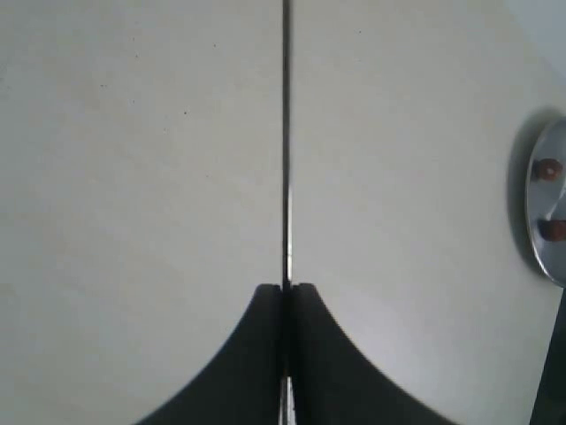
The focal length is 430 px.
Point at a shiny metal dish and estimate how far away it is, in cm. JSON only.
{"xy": [545, 203], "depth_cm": 49.9}
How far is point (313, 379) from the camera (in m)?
0.072
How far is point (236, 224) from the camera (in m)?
0.293
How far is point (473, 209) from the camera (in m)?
0.438
